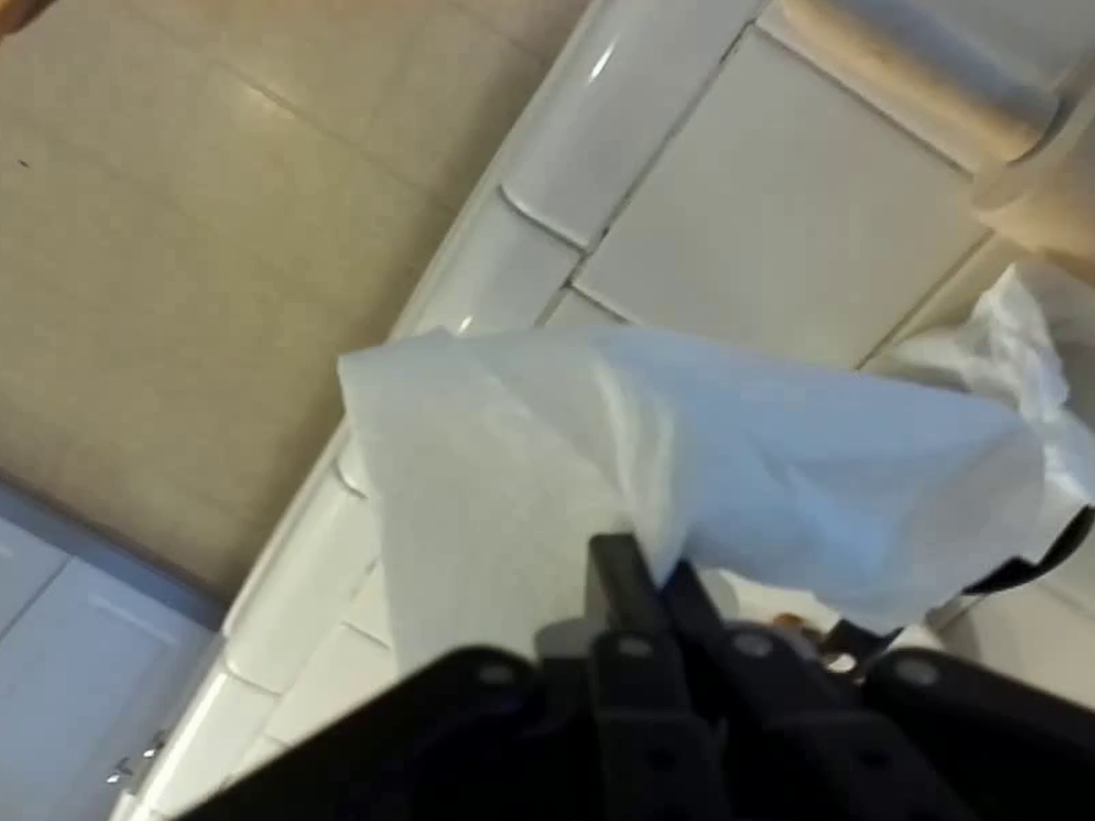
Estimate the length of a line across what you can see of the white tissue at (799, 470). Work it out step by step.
Physical span ≈ 12.2 cm
Opposite edges: (374, 505), (1043, 450)
Span in pixels = √((1043 - 374)² + (505 - 450)²) = 671 px
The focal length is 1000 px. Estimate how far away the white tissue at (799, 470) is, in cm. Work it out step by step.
Depth = focal length · physical span / span in pixels = 1000 · 12.2 / 671 = 18.2 cm
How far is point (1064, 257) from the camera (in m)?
0.307
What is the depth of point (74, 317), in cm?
154.6
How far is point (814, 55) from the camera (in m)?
0.331
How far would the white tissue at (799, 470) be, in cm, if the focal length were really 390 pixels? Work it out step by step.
Depth = focal length · physical span / span in pixels = 390 · 12.2 / 671 = 7.1 cm
